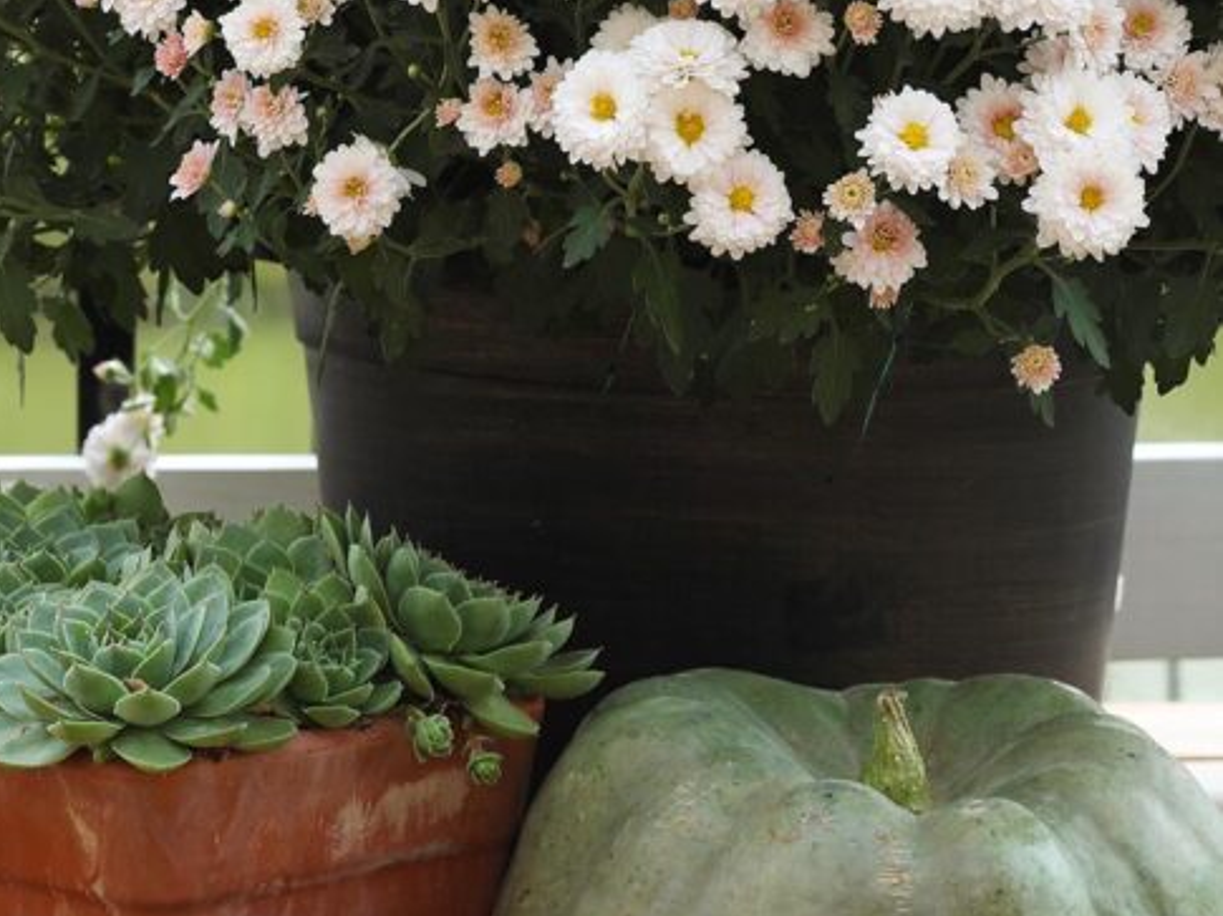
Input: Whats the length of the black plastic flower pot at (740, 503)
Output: 30 cm
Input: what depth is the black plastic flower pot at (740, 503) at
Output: 151 cm
